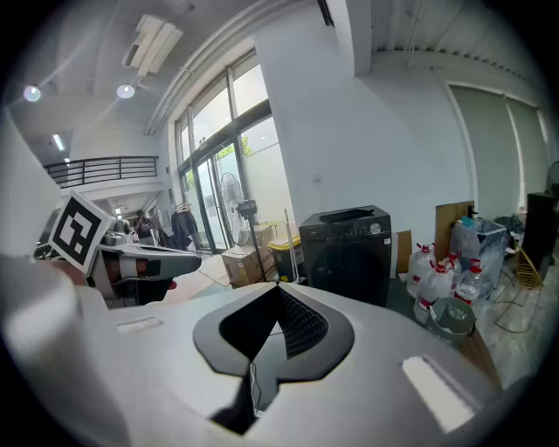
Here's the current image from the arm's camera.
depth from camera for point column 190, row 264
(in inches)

approx. 5.9 in

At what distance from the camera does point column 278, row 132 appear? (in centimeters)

approx. 151.6 cm

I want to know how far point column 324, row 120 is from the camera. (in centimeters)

approx. 126.6 cm

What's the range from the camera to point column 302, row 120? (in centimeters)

approx. 136.7 cm

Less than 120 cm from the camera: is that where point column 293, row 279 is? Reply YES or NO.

NO

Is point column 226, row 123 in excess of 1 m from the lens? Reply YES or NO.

YES

